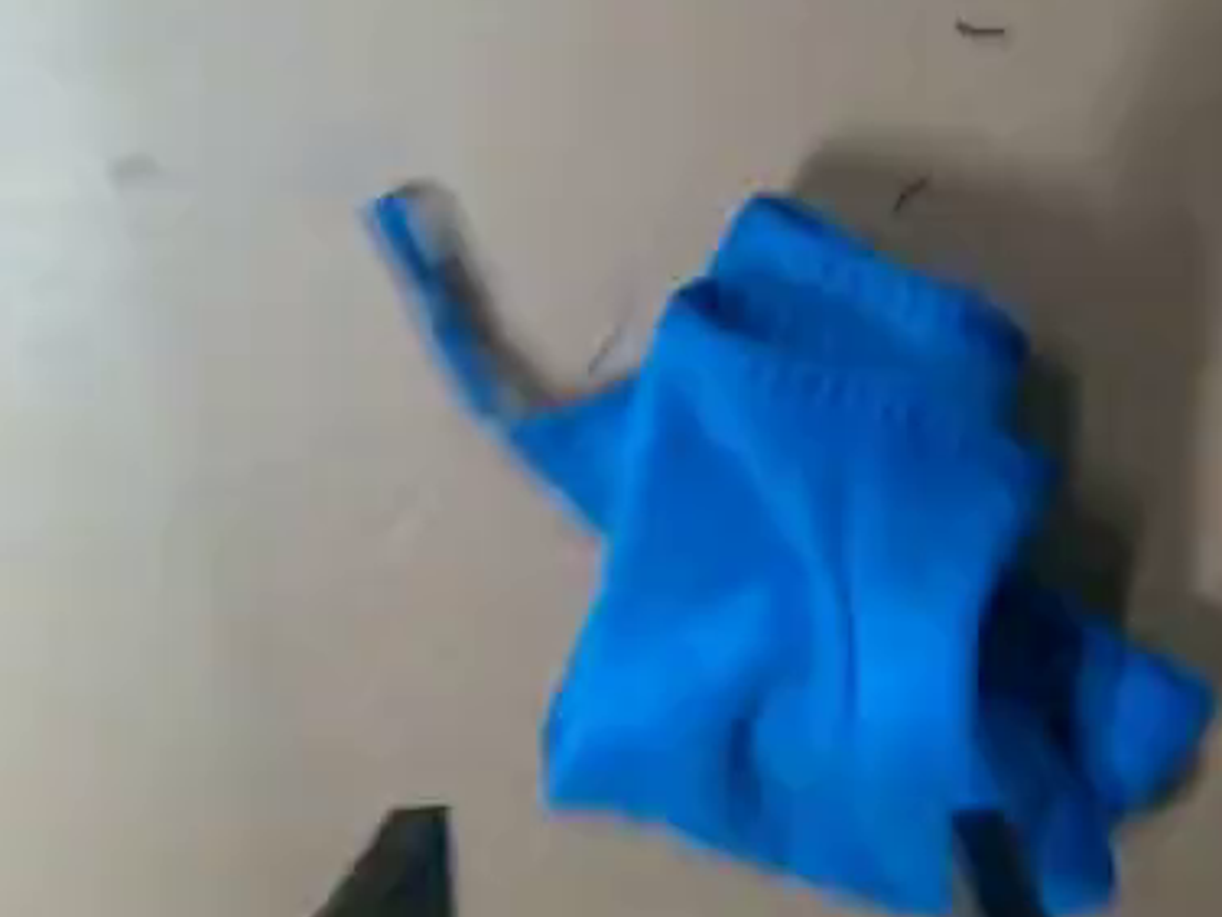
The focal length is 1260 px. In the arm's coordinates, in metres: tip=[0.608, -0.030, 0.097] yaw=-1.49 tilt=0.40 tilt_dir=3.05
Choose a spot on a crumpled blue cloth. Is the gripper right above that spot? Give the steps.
Crumpled blue cloth: at (840, 586)
Spot straight below the gripper: (748, 572)
Gap right in the image ≈ 0.015 m
Gap up in the image ≈ 0.002 m
Image right, in the arm's axes = (cos(yaw), sin(yaw)) = (cos(-1.49), sin(-1.49)) = (0.081, -0.997)
Image up, in the arm's axes = (-sin(yaw), cos(yaw)) = (0.997, 0.081)
Move = gap right × image right + gap up × image up = 0.015 × (0.081, -0.997) + 0.002 × (0.997, 0.081) = (0.003, -0.015) m
New position = tip + move = (0.608, -0.030) + (0.003, -0.015) = (0.611, -0.045) m
Length of the move = √(0.003² + (-0.015)²) = 0.015 m
Lined up (within 0.02 m)? 0.015 < 0.02, so yes
